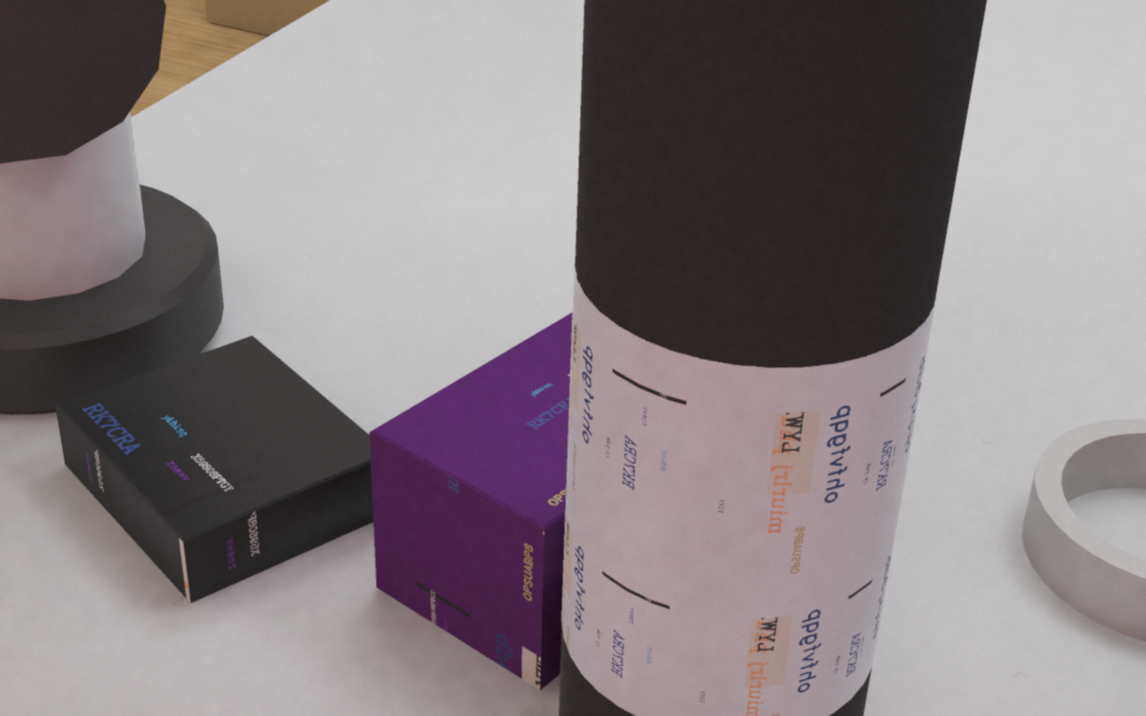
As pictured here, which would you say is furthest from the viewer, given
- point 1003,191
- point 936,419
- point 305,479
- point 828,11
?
point 1003,191

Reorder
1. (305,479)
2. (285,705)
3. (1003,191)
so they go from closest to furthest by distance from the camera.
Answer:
(285,705), (305,479), (1003,191)

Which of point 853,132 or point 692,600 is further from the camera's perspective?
point 692,600

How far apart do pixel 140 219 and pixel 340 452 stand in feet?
0.499

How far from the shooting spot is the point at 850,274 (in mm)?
361

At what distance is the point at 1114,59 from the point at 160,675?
0.660 metres

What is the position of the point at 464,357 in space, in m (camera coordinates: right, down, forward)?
(-0.043, 0.000, 0.655)

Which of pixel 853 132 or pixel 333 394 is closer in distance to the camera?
pixel 853 132

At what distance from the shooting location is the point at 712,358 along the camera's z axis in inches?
14.64

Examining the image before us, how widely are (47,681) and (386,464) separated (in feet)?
0.392

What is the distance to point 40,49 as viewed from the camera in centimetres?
55.1

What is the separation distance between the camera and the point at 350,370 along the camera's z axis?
645 millimetres

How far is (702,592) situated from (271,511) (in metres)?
0.179

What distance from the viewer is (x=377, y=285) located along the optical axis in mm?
700

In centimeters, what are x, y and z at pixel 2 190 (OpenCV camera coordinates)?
(-20.2, -5.9, 59.0)

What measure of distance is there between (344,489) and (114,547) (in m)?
0.079

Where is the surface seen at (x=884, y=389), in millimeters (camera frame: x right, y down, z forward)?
(72, 7, 386)

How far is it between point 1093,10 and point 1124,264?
1.042 ft

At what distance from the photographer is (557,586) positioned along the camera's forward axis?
1.592 ft

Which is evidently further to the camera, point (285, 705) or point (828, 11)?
point (285, 705)

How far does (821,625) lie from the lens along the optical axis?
1.373 feet

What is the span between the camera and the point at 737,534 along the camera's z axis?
397 millimetres

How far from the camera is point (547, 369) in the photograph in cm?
53.5
